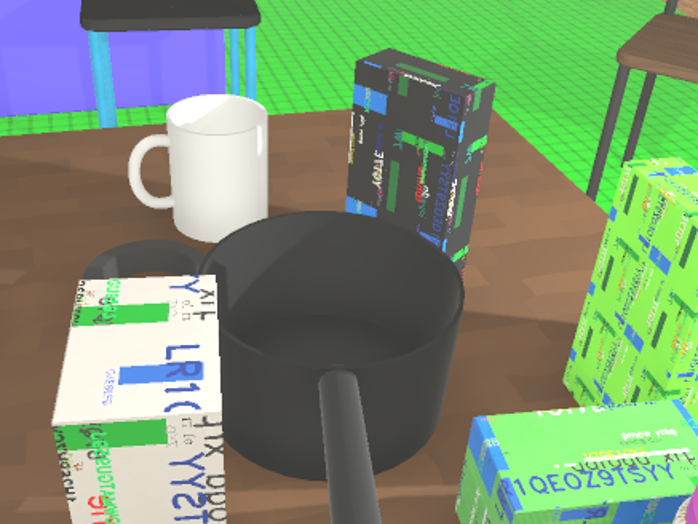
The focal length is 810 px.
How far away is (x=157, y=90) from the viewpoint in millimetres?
2592

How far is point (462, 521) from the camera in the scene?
0.477 meters

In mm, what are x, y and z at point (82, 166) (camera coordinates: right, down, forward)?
(-271, -97, 813)

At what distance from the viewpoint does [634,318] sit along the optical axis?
49.6 centimetres

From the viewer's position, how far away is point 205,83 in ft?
8.628

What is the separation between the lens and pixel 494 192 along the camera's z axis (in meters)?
0.819

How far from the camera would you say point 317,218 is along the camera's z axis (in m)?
0.584

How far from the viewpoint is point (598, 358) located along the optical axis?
1.773 feet

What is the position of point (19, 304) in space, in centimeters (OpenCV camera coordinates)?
(-25.7, 3.3, 62.5)

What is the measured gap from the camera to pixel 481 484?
440 millimetres

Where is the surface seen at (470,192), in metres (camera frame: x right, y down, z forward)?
(0.091, -0.052, 0.610)

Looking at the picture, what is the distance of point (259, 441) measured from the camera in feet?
1.620
